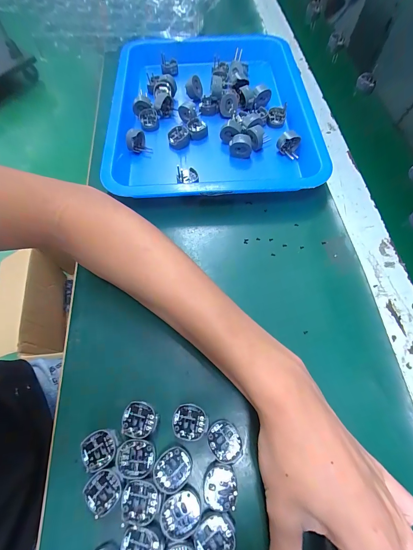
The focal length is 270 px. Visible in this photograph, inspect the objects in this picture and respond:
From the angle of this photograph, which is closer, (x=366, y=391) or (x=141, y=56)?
(x=366, y=391)

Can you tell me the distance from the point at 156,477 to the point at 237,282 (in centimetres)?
17.7

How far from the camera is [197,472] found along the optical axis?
0.198 m

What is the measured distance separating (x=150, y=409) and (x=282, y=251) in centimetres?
19.8

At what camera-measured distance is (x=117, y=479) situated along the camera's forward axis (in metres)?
0.194

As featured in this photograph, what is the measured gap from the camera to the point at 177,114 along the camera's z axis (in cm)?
38.3

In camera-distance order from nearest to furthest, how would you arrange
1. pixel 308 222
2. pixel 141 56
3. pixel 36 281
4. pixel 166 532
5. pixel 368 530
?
1. pixel 368 530
2. pixel 166 532
3. pixel 308 222
4. pixel 141 56
5. pixel 36 281

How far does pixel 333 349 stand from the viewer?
24.2 cm

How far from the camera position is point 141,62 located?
438 millimetres

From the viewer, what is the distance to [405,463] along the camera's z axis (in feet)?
0.681

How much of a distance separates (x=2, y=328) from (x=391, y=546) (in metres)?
0.858

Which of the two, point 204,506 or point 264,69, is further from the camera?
point 264,69

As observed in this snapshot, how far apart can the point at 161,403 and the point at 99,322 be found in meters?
0.094

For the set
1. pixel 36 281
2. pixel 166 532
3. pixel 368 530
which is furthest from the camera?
pixel 36 281

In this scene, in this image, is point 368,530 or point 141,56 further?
point 141,56

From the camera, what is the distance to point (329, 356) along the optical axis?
0.789 feet

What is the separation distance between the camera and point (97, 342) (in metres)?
0.248

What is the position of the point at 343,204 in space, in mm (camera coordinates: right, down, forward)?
(162, -84, 318)

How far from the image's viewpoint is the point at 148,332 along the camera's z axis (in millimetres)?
250

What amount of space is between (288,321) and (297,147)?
0.231m

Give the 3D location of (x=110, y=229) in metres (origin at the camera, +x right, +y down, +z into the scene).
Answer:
(-0.078, -0.038, 0.219)

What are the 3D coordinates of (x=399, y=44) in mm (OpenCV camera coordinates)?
(653, -782, 915)

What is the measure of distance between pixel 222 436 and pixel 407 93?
145.5 cm
